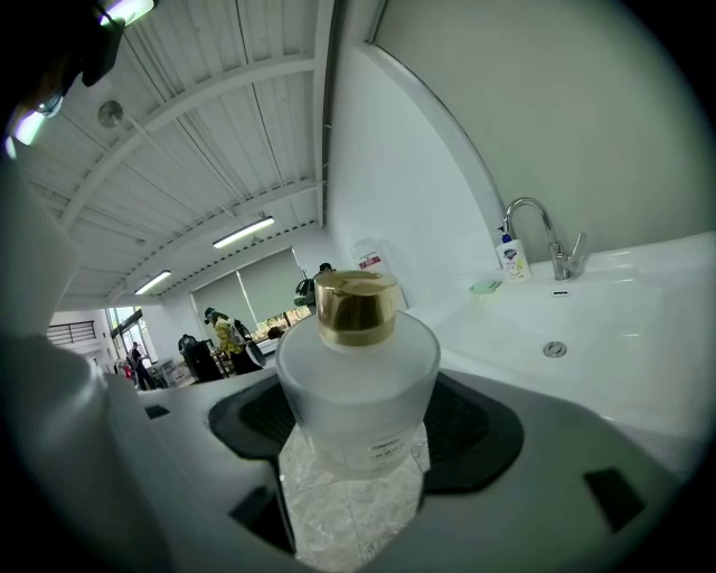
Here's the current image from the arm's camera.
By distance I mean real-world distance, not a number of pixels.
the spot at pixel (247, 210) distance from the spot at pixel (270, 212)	0.62 meters
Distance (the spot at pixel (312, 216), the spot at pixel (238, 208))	1.87 meters
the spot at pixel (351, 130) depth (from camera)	1.16 meters
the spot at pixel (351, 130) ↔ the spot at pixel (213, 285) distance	4.72 meters
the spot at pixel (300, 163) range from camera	2.13 meters
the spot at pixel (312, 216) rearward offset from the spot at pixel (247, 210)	1.56 meters
